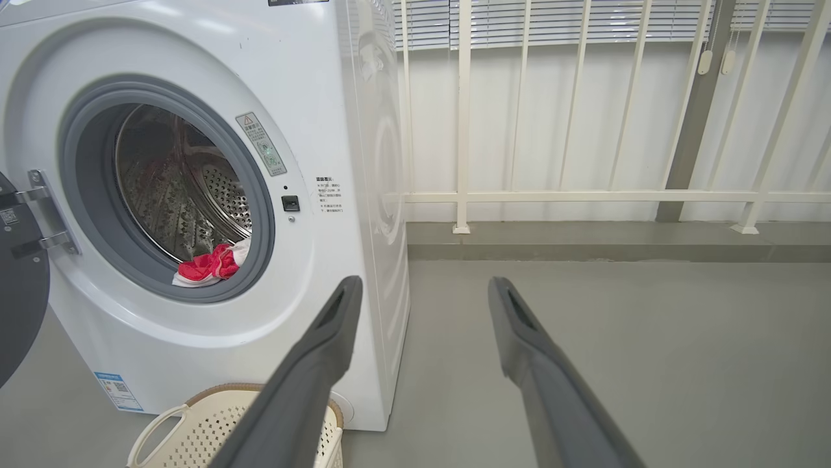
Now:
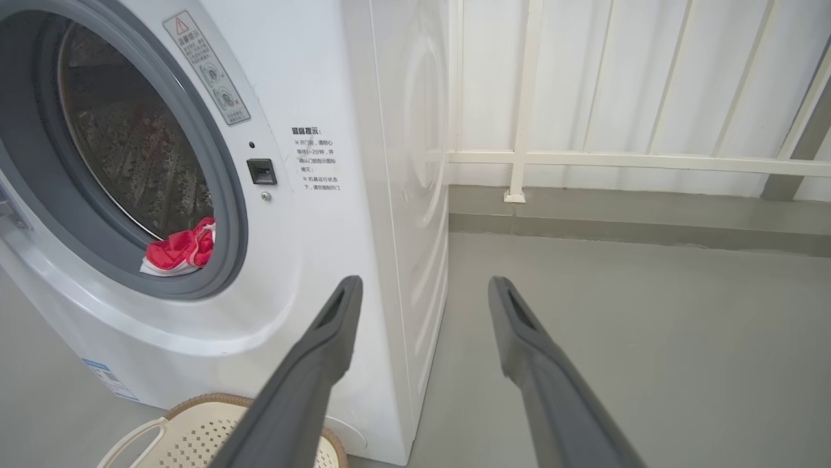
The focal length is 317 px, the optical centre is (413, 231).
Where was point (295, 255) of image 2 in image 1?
[307, 257]
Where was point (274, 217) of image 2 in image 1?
[295, 233]
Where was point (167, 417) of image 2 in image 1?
[188, 404]
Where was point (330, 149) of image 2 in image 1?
[338, 189]
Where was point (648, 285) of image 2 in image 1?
[567, 292]
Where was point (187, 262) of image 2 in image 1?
[212, 275]
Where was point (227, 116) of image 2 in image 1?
[271, 171]
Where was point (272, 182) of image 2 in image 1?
[297, 209]
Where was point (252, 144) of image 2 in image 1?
[285, 187]
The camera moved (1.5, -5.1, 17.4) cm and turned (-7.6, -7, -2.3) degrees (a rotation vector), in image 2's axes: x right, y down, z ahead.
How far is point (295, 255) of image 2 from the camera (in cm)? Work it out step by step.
In image 1: (307, 257)
Lens distortion: small
Without the rotation = (307, 257) rotated by (7.6, 7, 2.3) degrees = (349, 211)
Parallax in x = 349 - 295 = 54 px
Pixels from centre = 349 - 413 = -64 px
Depth = (focal length * move right - pixels from centre * move ahead) / parallax = (317 * 1.5 - (-64) * 17.4) / 54 = (475.5 - (-1113.6)) / 54 = 1589.1 / 54 = 29.4 cm
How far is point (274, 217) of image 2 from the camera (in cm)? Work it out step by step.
In image 1: (295, 233)
Lens distortion: small
Without the rotation = (295, 233) rotated by (7.6, 7, 2.3) degrees = (337, 188)
Parallax in x = 337 - 274 = 63 px
Pixels from centre = 337 - 413 = -76 px
Depth = (focal length * move right - pixels from centre * move ahead) / parallax = (317 * 1.5 - (-76) * 17.4) / 63 = (475.5 - (-1322.4)) / 63 = 1797.9 / 63 = 28.5 cm
